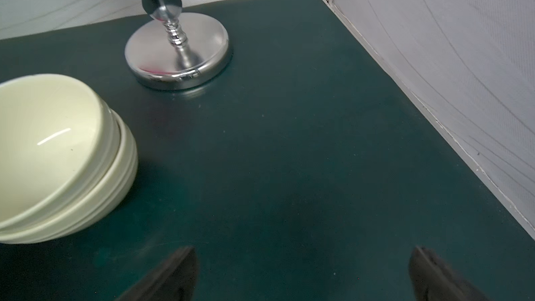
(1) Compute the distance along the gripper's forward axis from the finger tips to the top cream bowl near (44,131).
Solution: 0.119 metres.
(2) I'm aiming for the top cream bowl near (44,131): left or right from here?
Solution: The answer is left.
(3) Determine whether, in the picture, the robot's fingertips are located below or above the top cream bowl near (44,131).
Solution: In the picture, the robot's fingertips are below the top cream bowl near (44,131).
